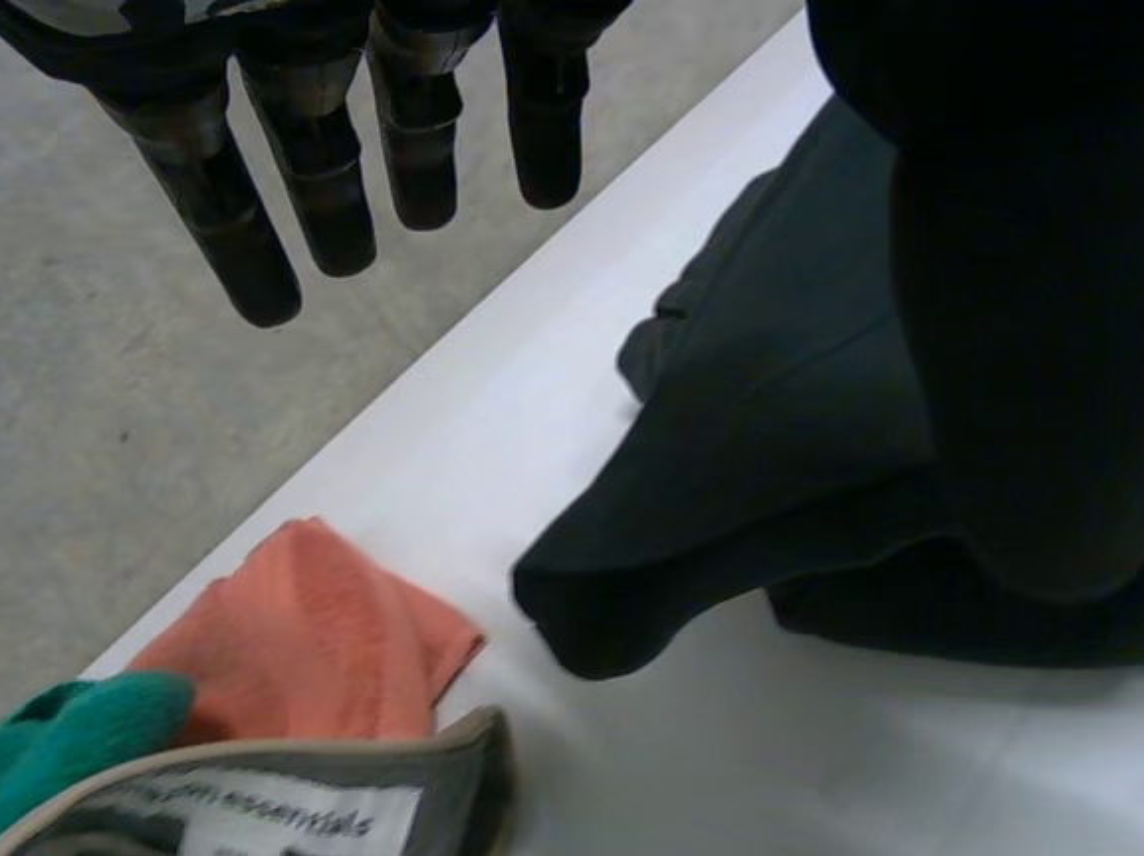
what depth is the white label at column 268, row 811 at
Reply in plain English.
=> From the viewpoint of this photo, the white label at column 268, row 811 is 16.0 cm away.
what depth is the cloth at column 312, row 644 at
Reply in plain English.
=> From the viewpoint of this photo, the cloth at column 312, row 644 is 28.1 cm away.
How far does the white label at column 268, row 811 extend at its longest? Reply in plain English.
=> The longest visible dimension of the white label at column 268, row 811 is 6.1 cm.
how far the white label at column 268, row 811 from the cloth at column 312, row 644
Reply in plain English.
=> From the white label at column 268, row 811 to the cloth at column 312, row 644 it is 12.5 cm.
